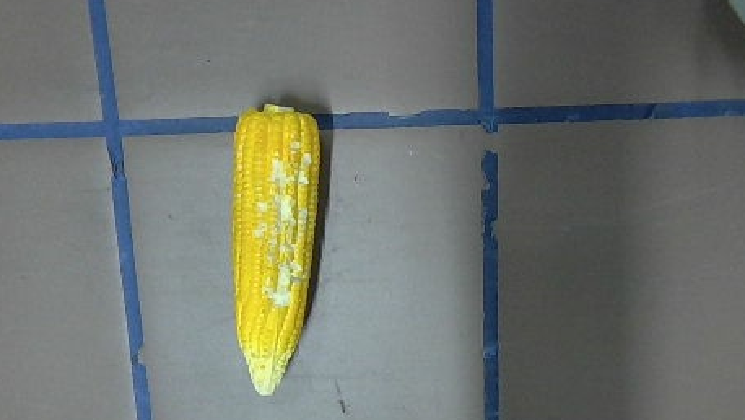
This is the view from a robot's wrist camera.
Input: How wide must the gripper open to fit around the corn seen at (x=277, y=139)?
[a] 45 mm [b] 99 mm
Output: a
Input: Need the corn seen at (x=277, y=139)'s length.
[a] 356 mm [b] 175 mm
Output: b
